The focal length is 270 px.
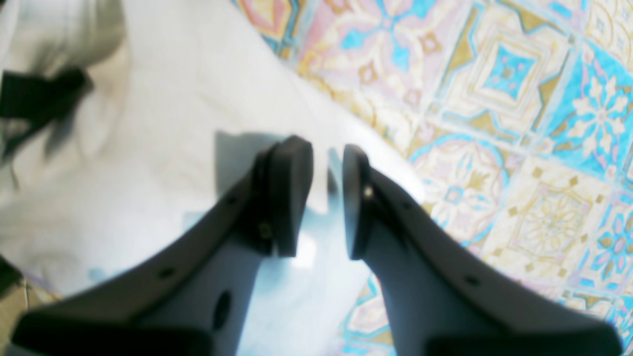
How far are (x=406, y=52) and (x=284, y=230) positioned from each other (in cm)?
14.0

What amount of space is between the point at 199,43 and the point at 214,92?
25 millimetres

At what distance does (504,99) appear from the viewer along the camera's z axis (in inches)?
7.20

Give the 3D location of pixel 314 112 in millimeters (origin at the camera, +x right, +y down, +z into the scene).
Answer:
(-1, -38, 155)

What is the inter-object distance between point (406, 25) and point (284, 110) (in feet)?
0.304

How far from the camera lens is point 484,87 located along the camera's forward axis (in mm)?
180

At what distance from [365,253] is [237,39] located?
12.6 cm

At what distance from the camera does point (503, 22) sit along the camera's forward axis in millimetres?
172

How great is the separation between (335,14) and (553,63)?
0.502 feet

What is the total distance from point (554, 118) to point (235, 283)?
0.234 meters

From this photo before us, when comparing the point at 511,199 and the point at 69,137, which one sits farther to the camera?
the point at 511,199

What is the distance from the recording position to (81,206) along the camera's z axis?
0.147 metres

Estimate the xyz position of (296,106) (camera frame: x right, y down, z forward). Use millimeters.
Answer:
(-11, -41, 152)

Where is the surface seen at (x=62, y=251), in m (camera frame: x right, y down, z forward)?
(-0.140, 0.040, 0.147)

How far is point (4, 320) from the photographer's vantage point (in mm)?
175

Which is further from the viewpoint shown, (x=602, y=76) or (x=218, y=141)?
(x=602, y=76)

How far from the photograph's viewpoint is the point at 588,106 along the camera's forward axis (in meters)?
0.192

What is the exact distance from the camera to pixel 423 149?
7.22 inches

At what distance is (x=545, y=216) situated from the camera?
206mm

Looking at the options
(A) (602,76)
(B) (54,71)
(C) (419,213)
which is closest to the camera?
(C) (419,213)

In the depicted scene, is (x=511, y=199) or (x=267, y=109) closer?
(x=267, y=109)

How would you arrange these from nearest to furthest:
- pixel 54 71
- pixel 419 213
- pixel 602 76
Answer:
pixel 419 213 < pixel 54 71 < pixel 602 76

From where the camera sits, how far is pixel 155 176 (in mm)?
149
